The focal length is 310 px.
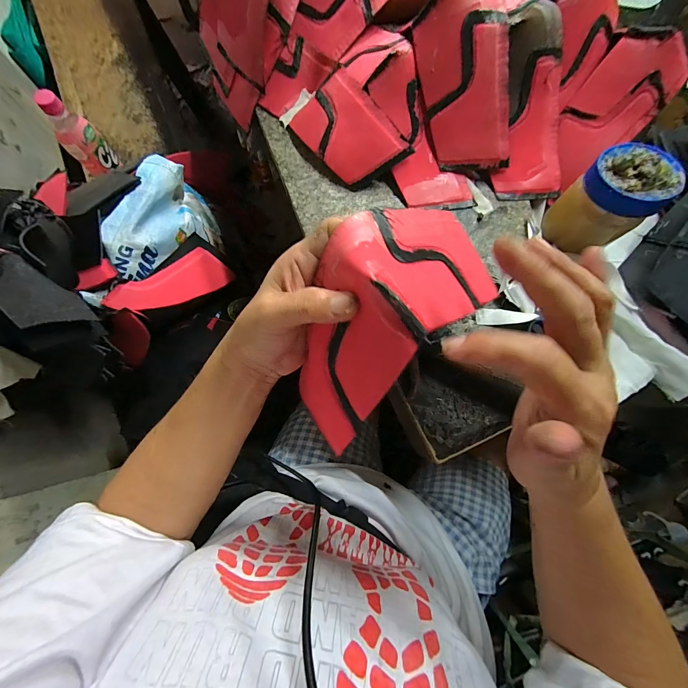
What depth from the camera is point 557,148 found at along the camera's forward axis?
1.165 ft

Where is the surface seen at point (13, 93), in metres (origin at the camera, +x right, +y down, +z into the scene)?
(-0.741, -0.561, 0.687)

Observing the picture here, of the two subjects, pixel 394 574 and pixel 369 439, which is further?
pixel 369 439

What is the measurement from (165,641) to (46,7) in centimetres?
131.4

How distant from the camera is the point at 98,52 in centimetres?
73.1

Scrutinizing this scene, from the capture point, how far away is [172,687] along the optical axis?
0.515 ft

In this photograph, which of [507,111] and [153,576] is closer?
[153,576]

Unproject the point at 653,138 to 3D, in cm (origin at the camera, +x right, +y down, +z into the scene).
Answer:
(41.8, -27.8, 41.4)

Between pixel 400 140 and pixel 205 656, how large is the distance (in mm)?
453

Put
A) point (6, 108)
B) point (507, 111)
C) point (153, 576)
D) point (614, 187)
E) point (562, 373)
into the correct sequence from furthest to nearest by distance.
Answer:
point (6, 108)
point (507, 111)
point (614, 187)
point (153, 576)
point (562, 373)

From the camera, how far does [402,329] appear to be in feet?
0.533

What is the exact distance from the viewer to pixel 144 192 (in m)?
0.439

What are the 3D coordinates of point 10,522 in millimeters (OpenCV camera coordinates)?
(-378, 203, 347)

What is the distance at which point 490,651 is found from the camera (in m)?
0.334

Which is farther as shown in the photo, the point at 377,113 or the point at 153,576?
the point at 377,113

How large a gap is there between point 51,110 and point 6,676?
68.8cm

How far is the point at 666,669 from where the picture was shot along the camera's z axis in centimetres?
20.3

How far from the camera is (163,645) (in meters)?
0.175

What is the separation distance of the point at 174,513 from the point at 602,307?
0.330m

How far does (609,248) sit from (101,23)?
1209mm

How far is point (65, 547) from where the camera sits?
212 mm

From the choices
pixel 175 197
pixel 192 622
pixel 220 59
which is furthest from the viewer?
pixel 175 197

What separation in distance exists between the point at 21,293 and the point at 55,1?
39.24 inches
